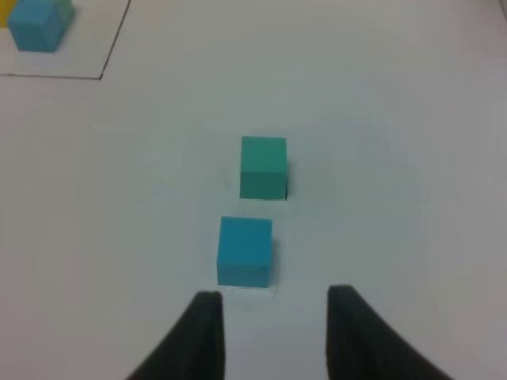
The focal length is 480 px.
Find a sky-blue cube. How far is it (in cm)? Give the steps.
Location: (245, 245)
Edge pixels: (243, 285), (247, 217)
Apparent size = sqrt((247 - 243)^2 + (285 - 217)^2) = 68 px
Real size ≈ 5.4 cm
Distance = focal length * real size / apparent size = 480 * 5.4 / 68 = 38.1 cm
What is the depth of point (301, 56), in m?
0.578
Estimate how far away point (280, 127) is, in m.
0.502
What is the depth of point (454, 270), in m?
0.407
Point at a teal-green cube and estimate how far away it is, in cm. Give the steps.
Location: (263, 181)
Edge pixels: (263, 198), (265, 137)
Apparent size = sqrt((265 - 263)^2 + (198 - 137)^2) = 61 px
Real size ≈ 5.6 cm
Distance = focal length * real size / apparent size = 480 * 5.6 / 61 = 44.1 cm
